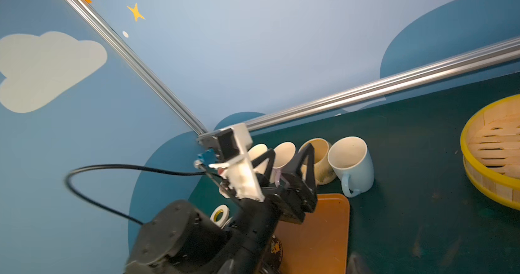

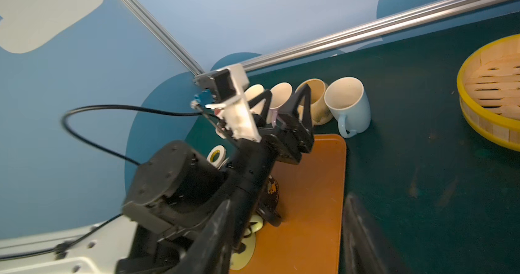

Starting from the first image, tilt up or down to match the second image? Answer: down
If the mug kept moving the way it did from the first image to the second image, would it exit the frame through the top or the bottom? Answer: the top
